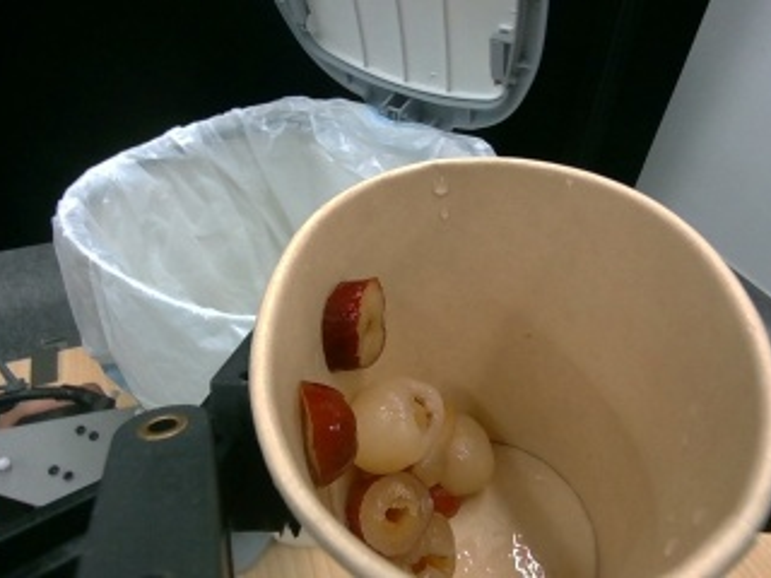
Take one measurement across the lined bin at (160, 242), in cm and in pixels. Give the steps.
Actual span ≈ 22.8 cm
Edge pixels: (83, 337), (359, 104)
Span in the image = √((359 − 83)² + (337 − 104)²) = 361 px
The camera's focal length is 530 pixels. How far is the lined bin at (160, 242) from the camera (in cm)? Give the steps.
Depth = focal length × actual span ÷ span in the image = 530 × 22.8 ÷ 361 = 33.5 cm
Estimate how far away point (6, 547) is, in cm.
6.0
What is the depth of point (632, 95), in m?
1.385
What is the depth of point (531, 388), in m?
0.146
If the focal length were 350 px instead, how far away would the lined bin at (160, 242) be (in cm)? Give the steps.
Depth = focal length × actual span ÷ span in the image = 350 × 22.8 ÷ 361 = 22.1 cm
